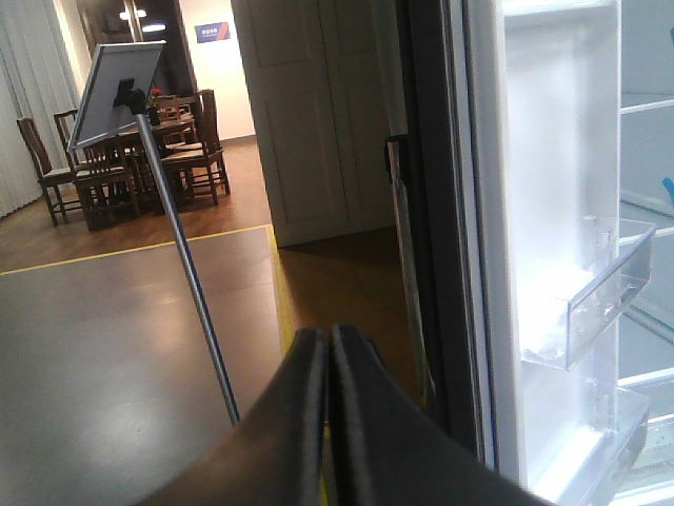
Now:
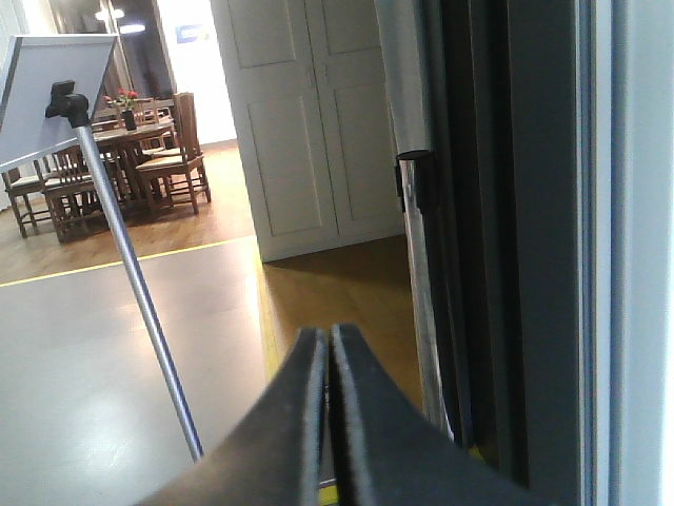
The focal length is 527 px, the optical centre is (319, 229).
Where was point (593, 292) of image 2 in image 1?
[468, 200]
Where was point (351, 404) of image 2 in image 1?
on the gripper
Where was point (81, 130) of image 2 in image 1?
[139, 116]
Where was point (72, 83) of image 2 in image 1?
[132, 80]
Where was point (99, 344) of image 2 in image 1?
[131, 316]
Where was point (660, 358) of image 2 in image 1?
[507, 238]
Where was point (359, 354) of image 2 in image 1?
on the gripper
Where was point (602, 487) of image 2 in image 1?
[482, 322]
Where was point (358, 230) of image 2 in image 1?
[367, 218]
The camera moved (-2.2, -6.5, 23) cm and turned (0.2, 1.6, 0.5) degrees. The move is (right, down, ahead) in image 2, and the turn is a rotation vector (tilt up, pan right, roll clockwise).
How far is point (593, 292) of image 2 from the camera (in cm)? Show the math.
In image 1: (468, 200)
Lens distortion: small
Corrected for the turn = (468, 200) rotated by (-0.2, -1.6, -0.5) degrees = (452, 201)
Shift in x = 452 − 593 = -141 px
Pixels from centre = 452 − 319 = 133 px
Depth = (focal length × move right − pixels from centre × move ahead) / shift = (527 × (-2.2) − 133 × 23) / (-141) = (-1159.4 − 3059) / (-141) = -4218.4 / (-141) = 29.9 cm
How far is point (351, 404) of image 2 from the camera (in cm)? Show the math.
In image 1: it moves with the camera, so can't triangulate
Estimated depth ≈ 8.5 cm
